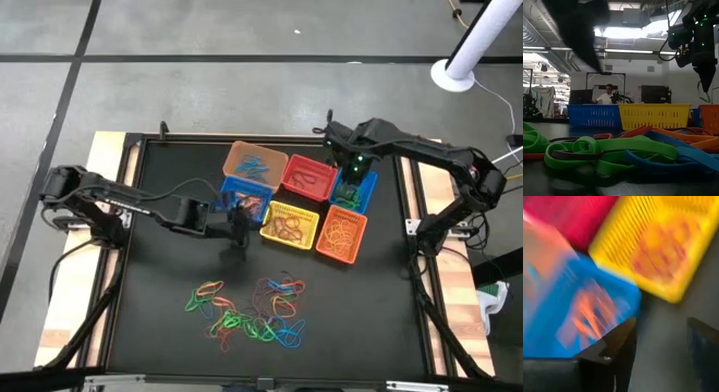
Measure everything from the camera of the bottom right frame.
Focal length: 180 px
I need the distance between the fingertips and the yellow basket at x=663, y=245. (in inches) Answer: 7.0 in, roughly.
